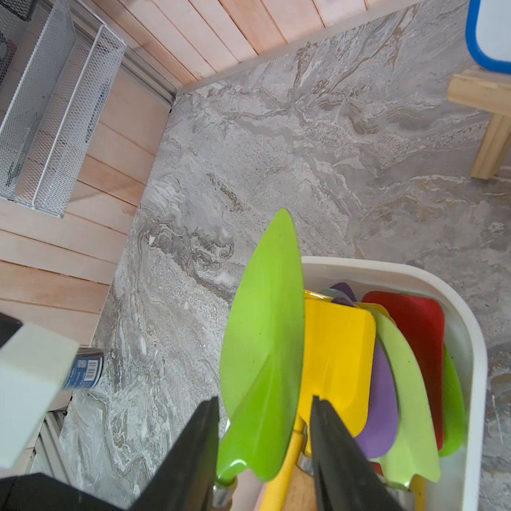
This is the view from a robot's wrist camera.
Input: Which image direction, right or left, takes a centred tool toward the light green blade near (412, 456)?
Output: right
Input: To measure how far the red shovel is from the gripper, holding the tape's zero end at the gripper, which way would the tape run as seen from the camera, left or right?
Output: right
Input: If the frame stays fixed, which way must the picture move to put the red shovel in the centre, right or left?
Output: left
